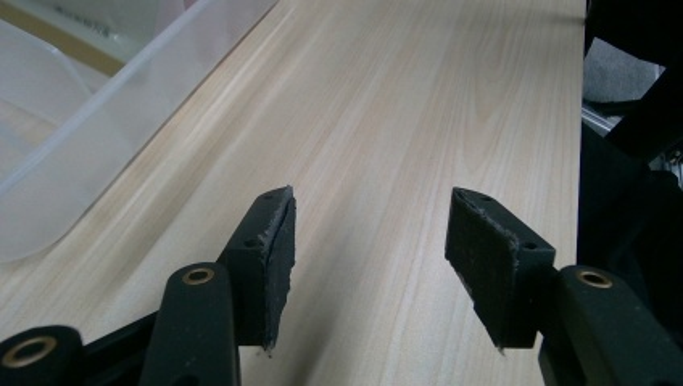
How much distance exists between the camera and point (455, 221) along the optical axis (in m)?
0.10

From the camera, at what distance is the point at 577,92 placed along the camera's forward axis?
0.25 meters

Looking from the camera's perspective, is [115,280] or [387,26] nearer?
[115,280]

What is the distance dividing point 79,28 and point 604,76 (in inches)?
74.65

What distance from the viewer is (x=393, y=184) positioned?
18.1cm

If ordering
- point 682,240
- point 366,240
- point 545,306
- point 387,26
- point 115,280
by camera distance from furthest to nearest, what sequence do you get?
point 682,240 > point 387,26 > point 366,240 > point 115,280 > point 545,306

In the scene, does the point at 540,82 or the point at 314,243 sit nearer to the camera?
the point at 314,243

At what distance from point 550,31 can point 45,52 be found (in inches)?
13.46

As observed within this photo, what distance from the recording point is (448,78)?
0.23m

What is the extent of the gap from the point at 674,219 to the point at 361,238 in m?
0.29

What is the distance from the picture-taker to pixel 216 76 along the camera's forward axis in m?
0.19

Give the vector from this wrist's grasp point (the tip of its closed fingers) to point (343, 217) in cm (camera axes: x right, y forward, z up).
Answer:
(-0.9, 5.4, -0.6)

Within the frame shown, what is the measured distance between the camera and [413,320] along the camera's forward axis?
0.15 metres

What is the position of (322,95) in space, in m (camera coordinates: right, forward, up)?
(-0.010, 0.198, 0.055)

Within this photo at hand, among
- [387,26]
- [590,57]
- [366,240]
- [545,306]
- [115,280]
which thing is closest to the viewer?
[545,306]

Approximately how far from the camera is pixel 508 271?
73 millimetres

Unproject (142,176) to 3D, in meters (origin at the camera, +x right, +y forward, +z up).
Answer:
(-0.087, 0.154, 0.007)

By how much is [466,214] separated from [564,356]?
38 mm

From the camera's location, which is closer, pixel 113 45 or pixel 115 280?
pixel 115 280

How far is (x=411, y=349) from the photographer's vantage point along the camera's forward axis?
0.478 ft

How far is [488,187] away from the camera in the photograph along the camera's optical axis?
0.20 metres

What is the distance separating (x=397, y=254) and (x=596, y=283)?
102mm

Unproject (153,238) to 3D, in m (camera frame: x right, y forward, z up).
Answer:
(-0.076, 0.143, -0.019)

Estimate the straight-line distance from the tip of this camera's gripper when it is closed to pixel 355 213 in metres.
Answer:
0.06

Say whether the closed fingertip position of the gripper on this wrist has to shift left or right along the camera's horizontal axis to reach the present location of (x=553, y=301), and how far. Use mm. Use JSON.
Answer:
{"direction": "right", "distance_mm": 32}

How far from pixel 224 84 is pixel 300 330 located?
131 millimetres

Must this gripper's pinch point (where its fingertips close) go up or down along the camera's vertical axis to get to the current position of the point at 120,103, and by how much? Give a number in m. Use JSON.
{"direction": "up", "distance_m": 0.037}
